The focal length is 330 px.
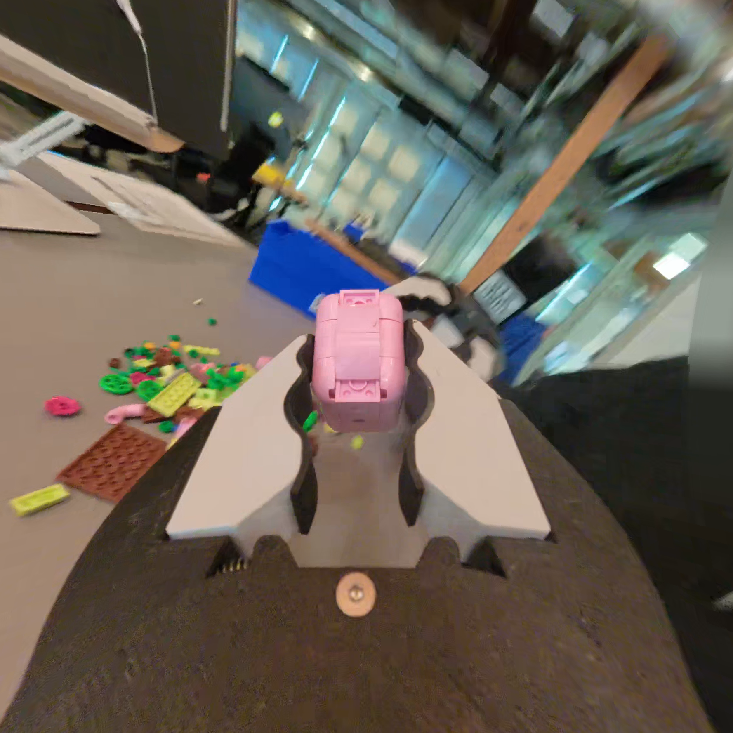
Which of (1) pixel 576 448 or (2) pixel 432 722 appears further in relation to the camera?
(1) pixel 576 448

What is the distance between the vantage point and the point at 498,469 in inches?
2.96

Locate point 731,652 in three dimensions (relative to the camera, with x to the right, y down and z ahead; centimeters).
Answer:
(19.6, 15.5, 18.1)

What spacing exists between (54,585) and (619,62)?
13.978 ft

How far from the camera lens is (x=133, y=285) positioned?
34.4 cm

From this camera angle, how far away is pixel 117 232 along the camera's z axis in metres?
0.426

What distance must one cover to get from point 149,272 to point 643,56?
348.3 centimetres

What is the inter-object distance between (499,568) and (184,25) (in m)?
0.539

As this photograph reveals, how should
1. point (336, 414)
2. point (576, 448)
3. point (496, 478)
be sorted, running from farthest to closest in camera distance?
point (576, 448), point (336, 414), point (496, 478)

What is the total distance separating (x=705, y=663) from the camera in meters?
0.185

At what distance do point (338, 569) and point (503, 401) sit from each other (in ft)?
0.213

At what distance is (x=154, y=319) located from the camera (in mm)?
317

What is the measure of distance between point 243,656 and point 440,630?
0.027 m

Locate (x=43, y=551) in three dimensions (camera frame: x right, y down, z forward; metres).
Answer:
(-0.136, 0.078, 0.136)

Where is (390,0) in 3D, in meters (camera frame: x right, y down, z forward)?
(0.263, -4.143, 3.818)

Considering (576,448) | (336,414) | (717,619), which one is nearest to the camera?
(336,414)

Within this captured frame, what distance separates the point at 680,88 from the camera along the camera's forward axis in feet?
6.547

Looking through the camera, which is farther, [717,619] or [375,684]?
[717,619]

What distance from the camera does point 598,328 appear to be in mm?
4070

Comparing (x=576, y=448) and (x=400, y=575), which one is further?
(x=576, y=448)

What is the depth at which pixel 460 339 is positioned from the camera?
29.7cm

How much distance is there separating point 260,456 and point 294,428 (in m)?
0.011

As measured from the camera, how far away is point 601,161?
11.256 ft
